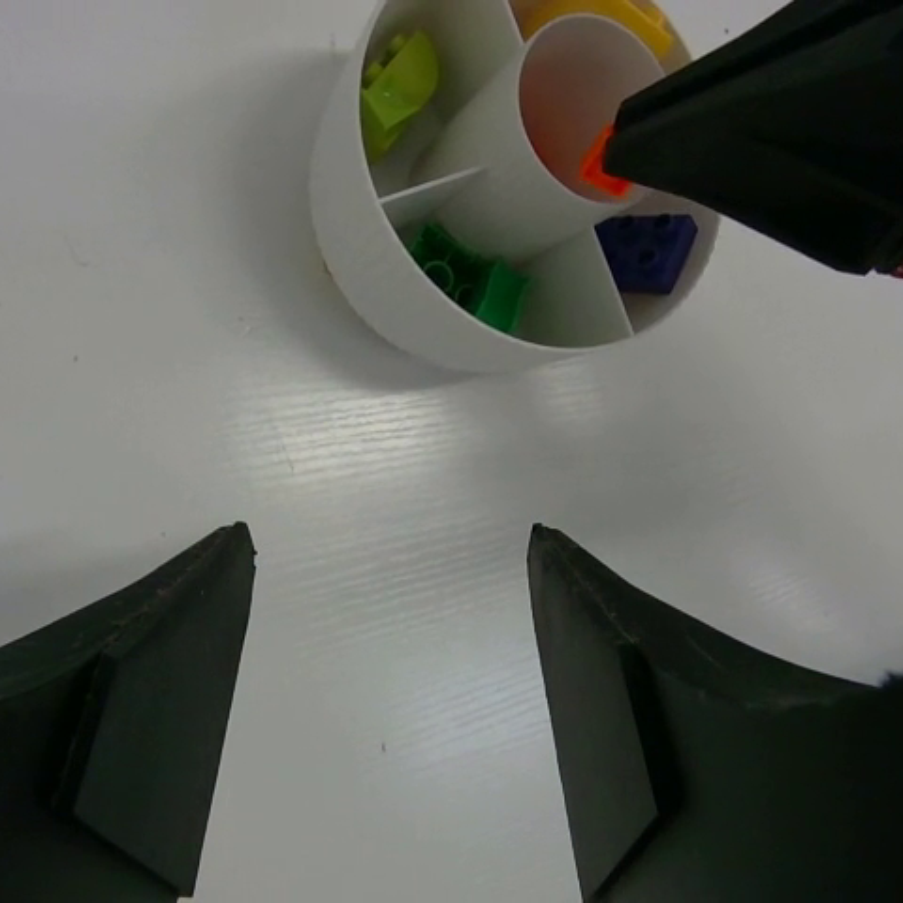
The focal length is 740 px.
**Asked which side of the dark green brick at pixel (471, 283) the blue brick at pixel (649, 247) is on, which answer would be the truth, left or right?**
right

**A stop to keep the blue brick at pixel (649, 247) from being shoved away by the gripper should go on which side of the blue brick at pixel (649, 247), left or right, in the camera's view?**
right

